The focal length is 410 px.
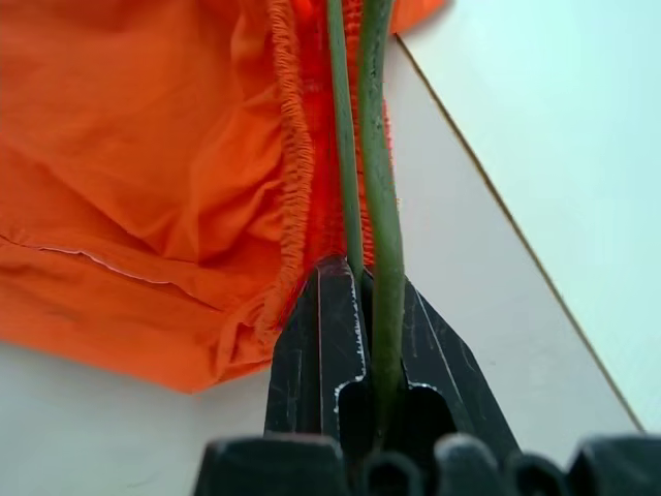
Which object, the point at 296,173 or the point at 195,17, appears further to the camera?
the point at 195,17

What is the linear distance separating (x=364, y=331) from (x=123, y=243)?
135mm

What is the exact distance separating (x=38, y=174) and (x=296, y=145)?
0.132 m

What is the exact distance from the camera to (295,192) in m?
0.101

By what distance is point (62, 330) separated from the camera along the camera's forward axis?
14.9cm

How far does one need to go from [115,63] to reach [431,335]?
0.199 metres

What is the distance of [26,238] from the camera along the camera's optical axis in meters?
0.161

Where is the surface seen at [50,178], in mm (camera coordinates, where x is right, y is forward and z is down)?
(-116, 170, -29)

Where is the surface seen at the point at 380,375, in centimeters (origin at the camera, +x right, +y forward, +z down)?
(0.8, 6.1, 1.9)

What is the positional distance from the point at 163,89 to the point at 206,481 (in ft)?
0.606

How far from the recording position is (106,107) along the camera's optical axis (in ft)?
0.606

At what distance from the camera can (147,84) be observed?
188 millimetres

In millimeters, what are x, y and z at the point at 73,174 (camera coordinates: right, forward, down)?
(-107, 171, -31)

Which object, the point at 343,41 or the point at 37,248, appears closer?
the point at 343,41

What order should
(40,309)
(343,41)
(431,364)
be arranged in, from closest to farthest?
(431,364) → (343,41) → (40,309)

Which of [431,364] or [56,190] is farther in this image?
[56,190]

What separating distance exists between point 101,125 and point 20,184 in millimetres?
42

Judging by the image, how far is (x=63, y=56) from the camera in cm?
18.9

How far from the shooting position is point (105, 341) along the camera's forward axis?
149 mm

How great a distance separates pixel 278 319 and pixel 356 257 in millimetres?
35

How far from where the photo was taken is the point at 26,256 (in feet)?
0.517

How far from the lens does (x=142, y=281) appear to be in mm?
158

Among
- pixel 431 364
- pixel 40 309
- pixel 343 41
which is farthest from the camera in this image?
pixel 40 309
